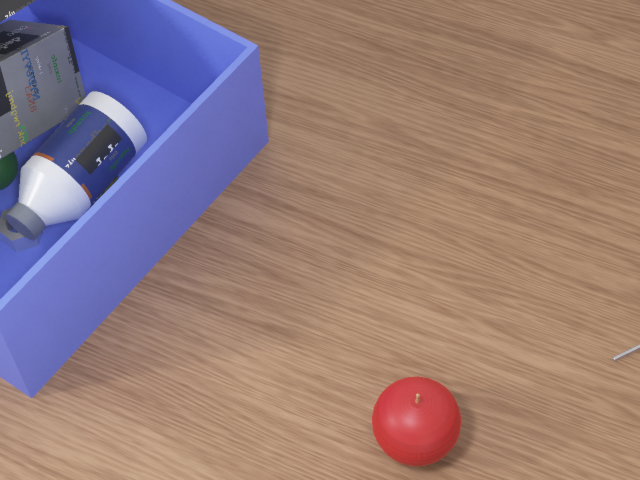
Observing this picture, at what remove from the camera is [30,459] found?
981 mm

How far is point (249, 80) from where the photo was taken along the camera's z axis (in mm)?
1058

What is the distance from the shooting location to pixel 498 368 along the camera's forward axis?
100.9cm

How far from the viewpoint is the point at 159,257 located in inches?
42.29

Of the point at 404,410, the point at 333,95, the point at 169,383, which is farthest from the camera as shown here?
the point at 333,95

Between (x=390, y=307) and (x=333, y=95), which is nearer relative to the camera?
(x=390, y=307)

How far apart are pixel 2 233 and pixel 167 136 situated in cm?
17.8

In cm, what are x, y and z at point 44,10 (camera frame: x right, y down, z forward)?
(-25.0, -20.8, 120.9)

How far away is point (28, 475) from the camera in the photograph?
3.194ft

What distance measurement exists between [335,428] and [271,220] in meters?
0.20

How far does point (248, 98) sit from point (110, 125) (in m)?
0.11

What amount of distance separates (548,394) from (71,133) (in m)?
0.42

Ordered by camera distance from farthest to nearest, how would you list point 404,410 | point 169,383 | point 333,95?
point 333,95 > point 169,383 > point 404,410

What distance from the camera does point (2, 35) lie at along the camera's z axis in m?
1.10

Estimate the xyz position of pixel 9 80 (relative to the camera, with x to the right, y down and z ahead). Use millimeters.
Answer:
(-246, -126, 1055)

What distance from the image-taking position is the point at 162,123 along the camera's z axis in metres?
1.15

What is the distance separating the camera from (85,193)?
1.05 meters

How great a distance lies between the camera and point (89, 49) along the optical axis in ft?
3.96

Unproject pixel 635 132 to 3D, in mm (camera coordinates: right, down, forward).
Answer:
(268, -91, 1132)

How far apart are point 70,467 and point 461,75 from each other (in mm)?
482

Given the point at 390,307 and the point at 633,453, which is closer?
the point at 633,453

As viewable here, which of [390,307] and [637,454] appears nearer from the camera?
[637,454]

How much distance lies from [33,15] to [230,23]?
183 millimetres
